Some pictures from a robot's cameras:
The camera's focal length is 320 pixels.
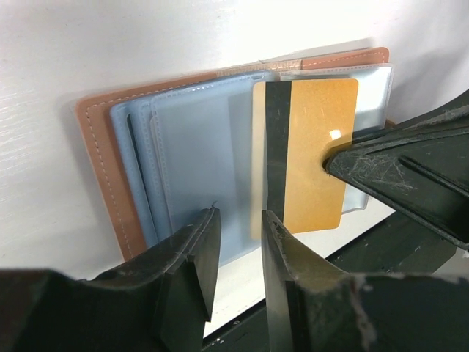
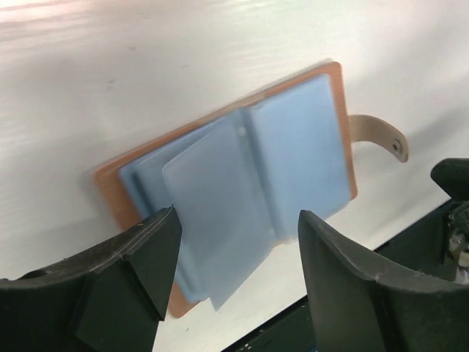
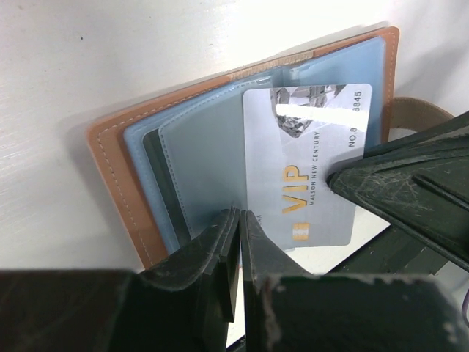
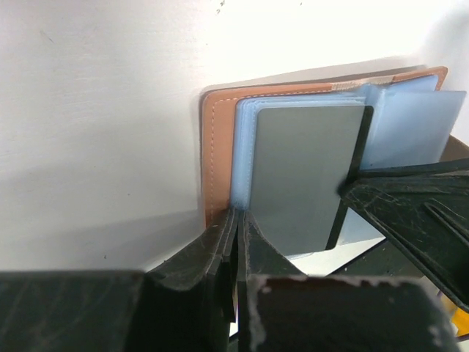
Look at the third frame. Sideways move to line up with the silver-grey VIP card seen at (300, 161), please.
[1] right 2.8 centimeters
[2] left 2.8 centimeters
[1] right 2.8 centimeters
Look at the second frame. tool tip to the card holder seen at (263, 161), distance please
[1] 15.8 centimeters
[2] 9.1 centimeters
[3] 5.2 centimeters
[3] 5.2 centimeters
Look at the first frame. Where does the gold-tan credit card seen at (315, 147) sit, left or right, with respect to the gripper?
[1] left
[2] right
[2] right
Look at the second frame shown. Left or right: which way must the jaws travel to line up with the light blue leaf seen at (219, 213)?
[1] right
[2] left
[2] left
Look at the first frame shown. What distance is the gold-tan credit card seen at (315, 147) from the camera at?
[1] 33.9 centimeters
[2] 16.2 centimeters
[2] 16.2 centimeters
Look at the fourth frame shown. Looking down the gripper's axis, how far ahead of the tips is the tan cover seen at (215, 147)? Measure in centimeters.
1.0 centimeters
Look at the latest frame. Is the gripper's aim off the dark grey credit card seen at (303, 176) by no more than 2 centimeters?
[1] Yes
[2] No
[2] No
